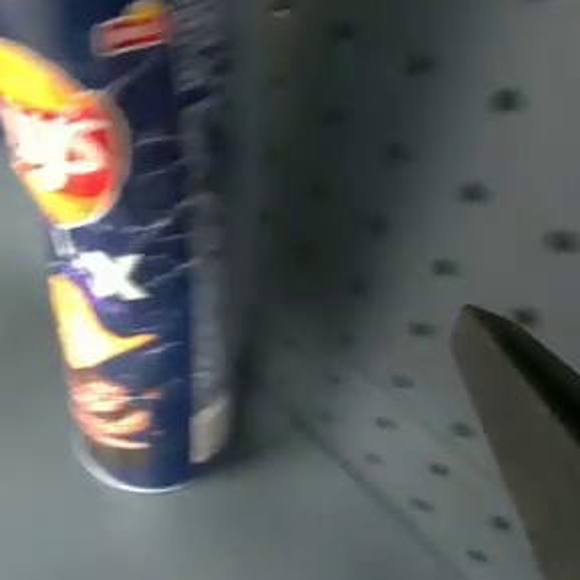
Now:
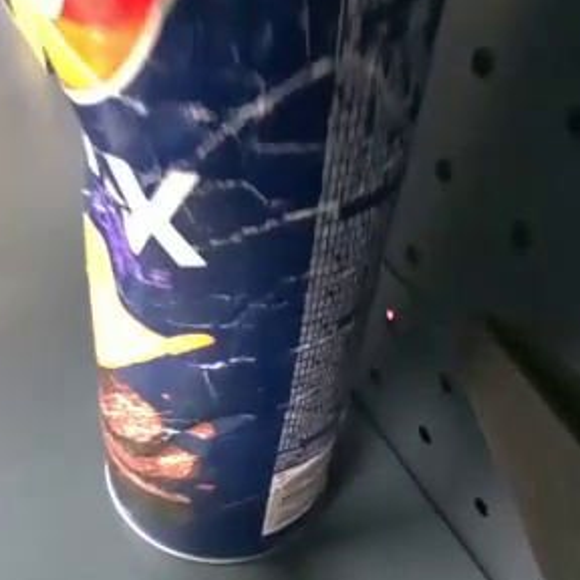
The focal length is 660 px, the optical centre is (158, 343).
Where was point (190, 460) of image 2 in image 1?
[145, 415]
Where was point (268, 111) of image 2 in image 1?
[167, 222]
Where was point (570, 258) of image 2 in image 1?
[332, 259]
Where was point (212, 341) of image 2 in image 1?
[154, 336]
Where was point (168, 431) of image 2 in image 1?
[127, 399]
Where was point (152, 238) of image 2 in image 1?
[115, 287]
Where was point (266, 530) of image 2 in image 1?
[193, 461]
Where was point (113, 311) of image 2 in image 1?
[85, 329]
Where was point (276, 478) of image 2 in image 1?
[193, 419]
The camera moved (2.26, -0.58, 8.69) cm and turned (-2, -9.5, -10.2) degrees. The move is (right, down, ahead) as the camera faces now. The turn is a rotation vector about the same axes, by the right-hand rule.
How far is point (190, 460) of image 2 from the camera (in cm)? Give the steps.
In image 1: (145, 415)
Lens distortion: small
With the camera's turn undone = (145, 415) rotated by (2, 9.5, 10.2) degrees = (244, 399)
Shift in y = 399 - 460 = -61 px
Pixels from centre = 399 - 343 = 56 px
Depth = (focal length × move down - pixels from centre × move ahead) / shift = (660 × (-0.58) - 56 × 8.69) / (-61) = (-382.8 - 486.64) / (-61) = -869.44 / (-61) = 14.3 cm
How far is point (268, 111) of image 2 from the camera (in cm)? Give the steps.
In image 1: (167, 222)
Lens distortion: small
With the camera's turn undone = (167, 222) rotated by (2, 9.5, 10.2) degrees = (302, 209)
Shift in y = 209 - 111 = 98 px
Pixels from centre = 209 - 343 = -134 px
Depth = (focal length × move down - pixels from centre × move ahead) / shift = (660 × (-0.58) - (-134) × 8.69) / 98 = (-382.8 - (-1164.46)) / 98 = 781.66 / 98 = 8.0 cm
